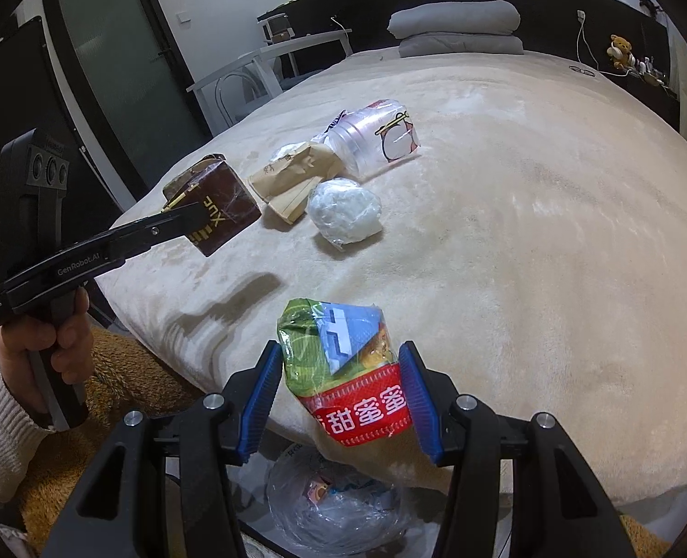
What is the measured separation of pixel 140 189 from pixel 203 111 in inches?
21.89

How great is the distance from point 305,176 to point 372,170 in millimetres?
67

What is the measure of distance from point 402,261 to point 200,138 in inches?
68.00

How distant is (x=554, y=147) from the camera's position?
0.26 m

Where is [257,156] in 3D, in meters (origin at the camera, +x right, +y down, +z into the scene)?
(-0.142, -0.206, 0.426)

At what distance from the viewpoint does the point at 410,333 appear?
17.7 centimetres

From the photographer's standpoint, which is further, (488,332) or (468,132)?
(468,132)

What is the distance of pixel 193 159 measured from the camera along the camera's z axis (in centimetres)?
56.4

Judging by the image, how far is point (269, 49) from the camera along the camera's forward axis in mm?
900

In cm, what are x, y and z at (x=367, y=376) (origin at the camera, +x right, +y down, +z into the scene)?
(1.0, 3.9, 10.9)

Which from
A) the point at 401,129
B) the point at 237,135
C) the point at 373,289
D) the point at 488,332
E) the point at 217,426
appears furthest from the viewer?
the point at 237,135

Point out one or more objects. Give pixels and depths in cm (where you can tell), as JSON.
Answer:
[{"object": "clear trash bag", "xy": [337, 503]}, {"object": "snack packet", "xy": [342, 365], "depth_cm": 10.9}]

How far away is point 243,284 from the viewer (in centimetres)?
25.5

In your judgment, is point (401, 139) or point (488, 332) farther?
point (401, 139)

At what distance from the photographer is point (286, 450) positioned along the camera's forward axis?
431mm

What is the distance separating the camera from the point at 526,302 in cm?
16.2

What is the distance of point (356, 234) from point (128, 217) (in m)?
0.59

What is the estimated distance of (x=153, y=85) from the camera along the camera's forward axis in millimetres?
1020
